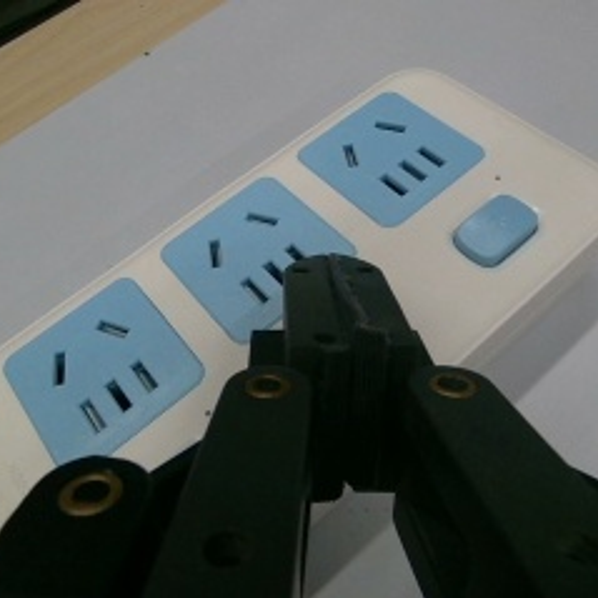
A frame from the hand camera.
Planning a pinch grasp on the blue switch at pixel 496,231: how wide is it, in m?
Approx. 0.012 meters
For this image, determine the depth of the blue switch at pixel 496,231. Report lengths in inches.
Approx. 4.6 inches
